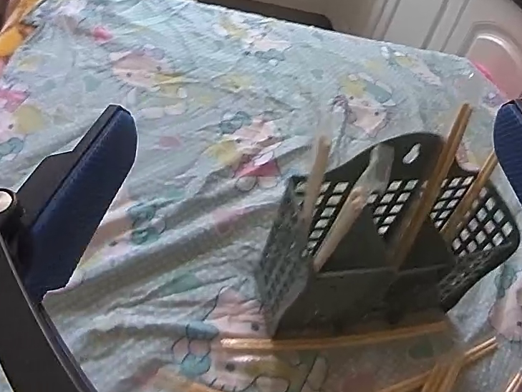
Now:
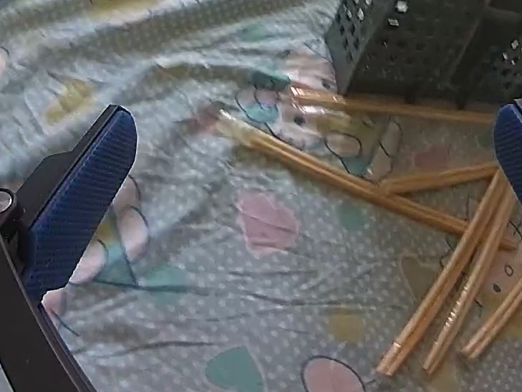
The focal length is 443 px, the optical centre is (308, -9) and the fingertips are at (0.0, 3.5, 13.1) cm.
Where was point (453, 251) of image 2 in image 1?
out of view
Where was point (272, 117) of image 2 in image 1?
[205, 368]
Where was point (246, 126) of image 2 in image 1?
[182, 379]
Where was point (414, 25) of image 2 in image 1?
[327, 295]
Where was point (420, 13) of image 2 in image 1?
[332, 288]
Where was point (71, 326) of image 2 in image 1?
out of view
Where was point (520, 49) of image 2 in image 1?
[444, 281]
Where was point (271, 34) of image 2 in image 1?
[200, 282]
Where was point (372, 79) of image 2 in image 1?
[298, 322]
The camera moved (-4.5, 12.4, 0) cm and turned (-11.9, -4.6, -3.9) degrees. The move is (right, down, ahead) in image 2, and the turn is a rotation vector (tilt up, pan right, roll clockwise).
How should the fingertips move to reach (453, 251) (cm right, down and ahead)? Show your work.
In image 1: out of view, so can't triangulate
Depth ≈ 22.1 cm
Right of the camera ≈ 8.7 cm
Down from the camera ≈ 15.5 cm
From the fingertips = (right, down, depth) − fingertips = (8.7, 15.5, 22.1) − (0.0, 3.5, 13.1) = (8.7, 12.0, 9.0) cm
Between the fingers? no
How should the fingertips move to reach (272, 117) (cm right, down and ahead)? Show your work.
In image 1: (205, 368)
Lens distortion: too large to triangulate
Depth ≈ 26.7 cm
Right of the camera ≈ -2.2 cm
Down from the camera ≈ 7.8 cm
From the fingertips = (right, down, depth) − fingertips = (-2.2, 7.8, 26.7) − (0.0, 3.5, 13.1) = (-2.2, 4.3, 13.6) cm
Between the fingers? no
